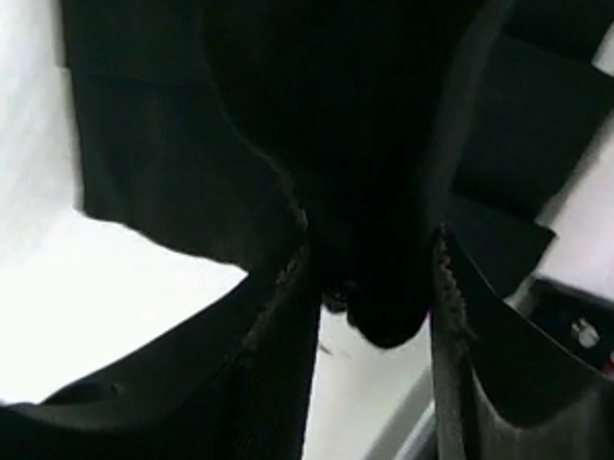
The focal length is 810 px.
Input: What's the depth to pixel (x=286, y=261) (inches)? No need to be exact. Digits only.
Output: 5
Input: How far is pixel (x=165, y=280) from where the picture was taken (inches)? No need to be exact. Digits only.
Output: 13
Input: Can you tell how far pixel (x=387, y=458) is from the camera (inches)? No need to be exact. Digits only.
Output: 16
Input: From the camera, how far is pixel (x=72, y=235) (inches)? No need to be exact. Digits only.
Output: 12
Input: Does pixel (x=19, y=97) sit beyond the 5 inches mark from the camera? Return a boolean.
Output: true
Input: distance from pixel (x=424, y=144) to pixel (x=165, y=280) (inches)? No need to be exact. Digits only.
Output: 7
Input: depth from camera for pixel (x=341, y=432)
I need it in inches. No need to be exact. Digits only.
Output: 16
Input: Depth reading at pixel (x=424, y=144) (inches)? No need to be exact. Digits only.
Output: 7
